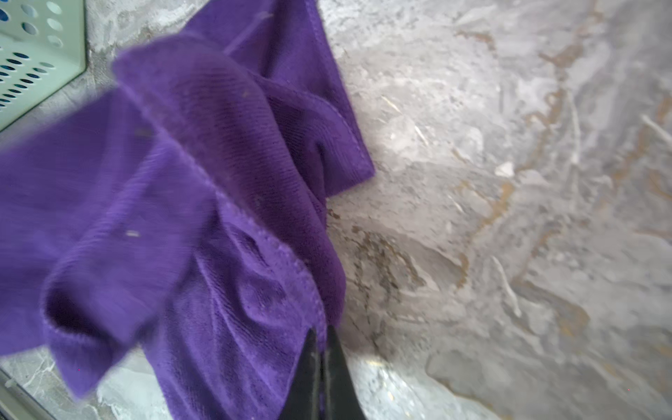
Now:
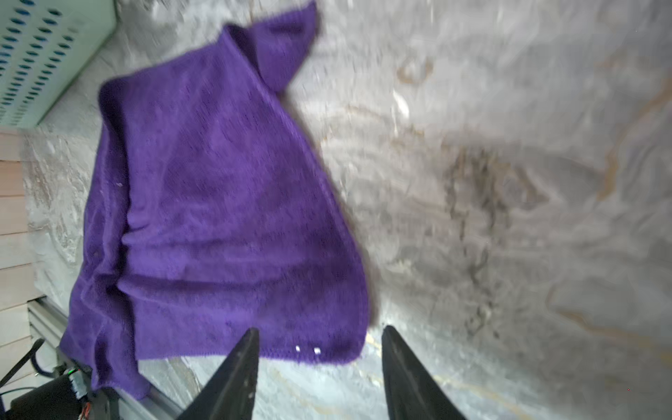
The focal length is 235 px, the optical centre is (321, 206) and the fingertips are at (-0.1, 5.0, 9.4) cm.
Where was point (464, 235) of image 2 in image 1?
[368, 305]
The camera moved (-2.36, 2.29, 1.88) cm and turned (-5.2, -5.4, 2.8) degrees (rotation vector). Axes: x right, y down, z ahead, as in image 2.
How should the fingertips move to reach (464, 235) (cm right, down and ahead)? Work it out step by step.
In image 1: (368, 305)
Lens distortion: small
Corrected for the turn = (368, 305) rotated by (5.2, 5.4, -2.8) degrees = (394, 280)
Disparity in x = 394 - 464 = -70 px
Pixels from centre = 394 - 321 = 73 px
Depth = (focal length * move right - pixels from centre * move ahead) / disparity = (235 * (-2.36) - 73 * 1.88) / (-70) = (-554.6 - 137.24) / (-70) = -691.84 / (-70) = 9.9 cm
Right of the camera = (x - centre x) * depth / focal length = (464 - 321) * 9.9 / 235 = 6.0 cm
Down from the camera = (y - centre y) * depth / focal length = (235 - 206) * 9.9 / 235 = 1.2 cm
From the fingertips = (right, down, depth) - fingertips = (6.0, 1.2, 9.9) - (-0.1, 5.0, 9.4) = (6.1, -3.8, 0.5) cm
Would the fingertips close on that exact spot? no
